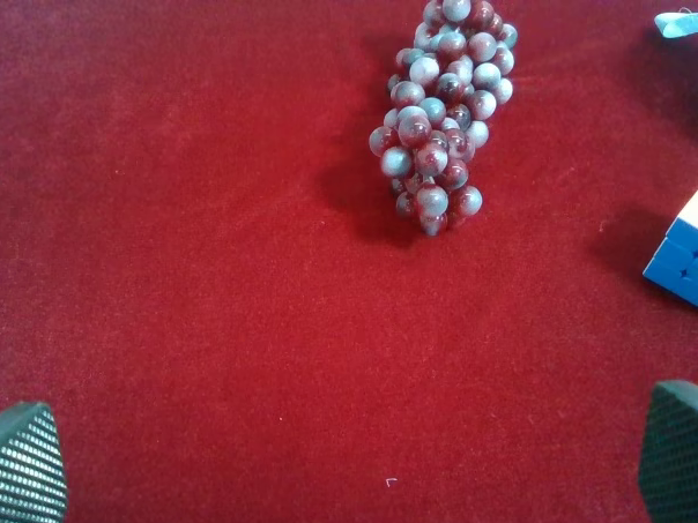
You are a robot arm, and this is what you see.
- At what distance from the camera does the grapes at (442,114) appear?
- The grapes at (442,114) sits about 409 millimetres away.
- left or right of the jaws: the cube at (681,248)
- Right.
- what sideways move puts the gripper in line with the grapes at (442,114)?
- 64 millimetres to the right, more or less.
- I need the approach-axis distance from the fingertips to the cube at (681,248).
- About 260 millimetres, forward only.
